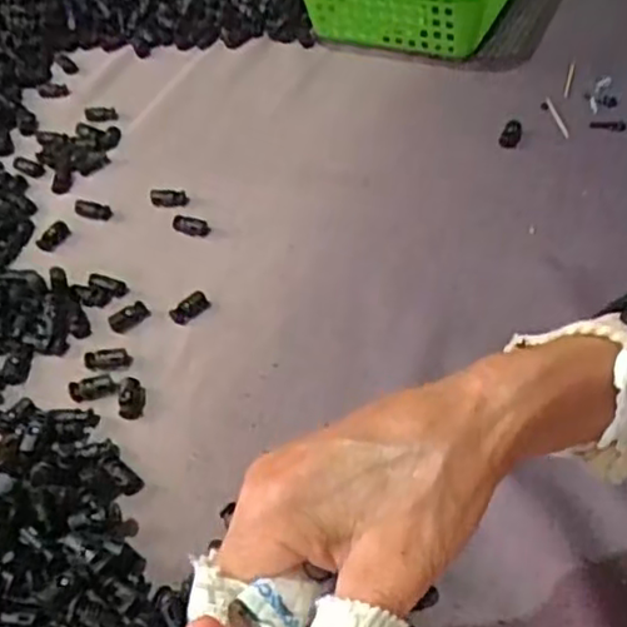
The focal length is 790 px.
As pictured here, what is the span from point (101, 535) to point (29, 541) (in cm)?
3.6

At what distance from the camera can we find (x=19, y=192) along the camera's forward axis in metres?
0.695

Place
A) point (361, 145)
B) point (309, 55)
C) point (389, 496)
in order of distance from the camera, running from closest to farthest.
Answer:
point (389, 496) < point (361, 145) < point (309, 55)

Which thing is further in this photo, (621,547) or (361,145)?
(361,145)

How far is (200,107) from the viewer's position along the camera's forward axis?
0.753m

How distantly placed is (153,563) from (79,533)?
42 millimetres

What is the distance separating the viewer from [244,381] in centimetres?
51.9

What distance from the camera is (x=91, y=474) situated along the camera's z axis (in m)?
0.461

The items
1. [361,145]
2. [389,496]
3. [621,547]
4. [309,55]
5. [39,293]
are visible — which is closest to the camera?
[389,496]

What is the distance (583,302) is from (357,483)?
37.5 centimetres

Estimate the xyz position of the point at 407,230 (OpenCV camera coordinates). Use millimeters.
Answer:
(72, -59, 600)

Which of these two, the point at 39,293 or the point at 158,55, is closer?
the point at 39,293

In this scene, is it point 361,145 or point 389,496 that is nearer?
point 389,496

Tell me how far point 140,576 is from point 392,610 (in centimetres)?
24.2

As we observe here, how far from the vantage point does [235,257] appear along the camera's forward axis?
0.614 meters

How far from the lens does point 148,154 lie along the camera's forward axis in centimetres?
71.8

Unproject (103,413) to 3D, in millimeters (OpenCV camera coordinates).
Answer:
(-131, 65, 508)

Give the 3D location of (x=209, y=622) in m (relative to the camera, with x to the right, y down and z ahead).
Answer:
(-0.029, 0.089, 0.220)

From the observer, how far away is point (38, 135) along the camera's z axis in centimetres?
75.0

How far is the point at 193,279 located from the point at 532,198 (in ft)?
0.890

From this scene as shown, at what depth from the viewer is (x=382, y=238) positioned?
609 millimetres

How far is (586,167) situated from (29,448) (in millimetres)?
476

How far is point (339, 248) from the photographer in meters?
0.615
